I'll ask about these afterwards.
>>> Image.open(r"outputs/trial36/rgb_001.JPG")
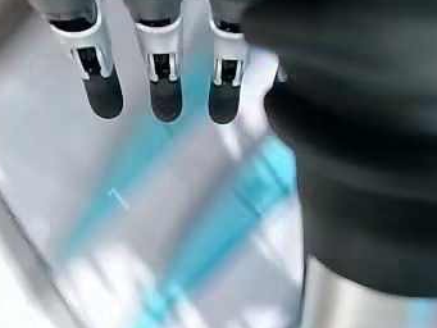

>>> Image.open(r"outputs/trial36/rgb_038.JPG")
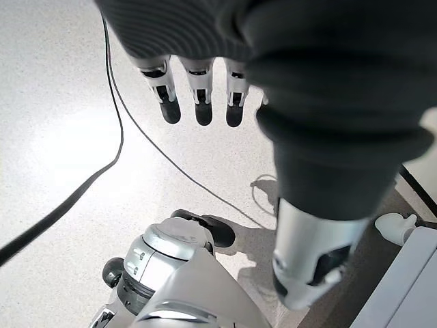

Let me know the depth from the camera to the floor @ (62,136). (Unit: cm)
roughly 59.6 centimetres
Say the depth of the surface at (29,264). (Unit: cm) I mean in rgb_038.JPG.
roughly 56.0 centimetres
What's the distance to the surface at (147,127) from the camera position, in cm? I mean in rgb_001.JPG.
roughly 35.4 centimetres
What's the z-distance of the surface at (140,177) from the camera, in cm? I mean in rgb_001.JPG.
roughly 33.9 centimetres
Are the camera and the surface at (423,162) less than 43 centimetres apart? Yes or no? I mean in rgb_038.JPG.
no
